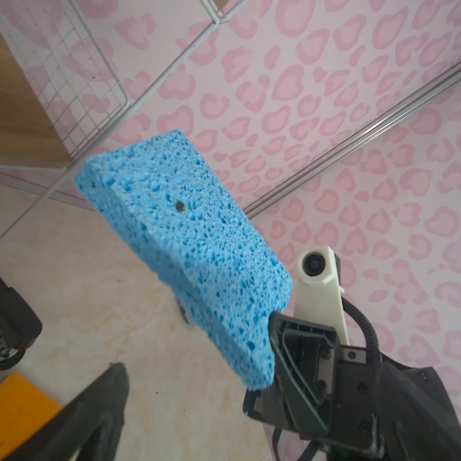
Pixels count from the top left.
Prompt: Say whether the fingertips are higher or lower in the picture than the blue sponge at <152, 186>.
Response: In the picture, the fingertips appear lower than the blue sponge at <152, 186>.

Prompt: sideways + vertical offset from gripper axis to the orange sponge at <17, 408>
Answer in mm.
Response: You'd move 256 millimeters to the left and 207 millimeters down.

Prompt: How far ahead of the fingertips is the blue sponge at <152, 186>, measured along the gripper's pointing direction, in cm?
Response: It's 5.3 centimeters.

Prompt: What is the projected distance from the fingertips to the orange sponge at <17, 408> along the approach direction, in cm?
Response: 11.5 centimeters from the fingertips.

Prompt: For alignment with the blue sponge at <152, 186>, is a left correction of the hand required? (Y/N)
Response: Y

